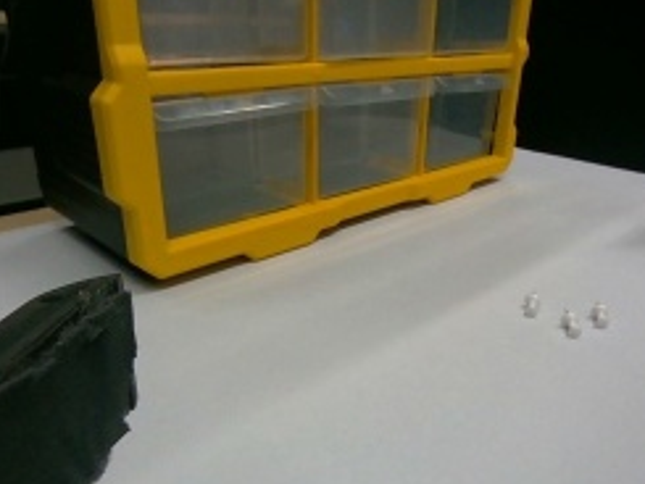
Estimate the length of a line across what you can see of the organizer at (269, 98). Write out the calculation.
True span ≈ 40.7 cm
Edge pixels: (32, 121), (512, 121)
Span in pixels = 512 − 32 = 480 px
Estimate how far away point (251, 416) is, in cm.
23.8
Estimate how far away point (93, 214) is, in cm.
34.6
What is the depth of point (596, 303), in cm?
33.1
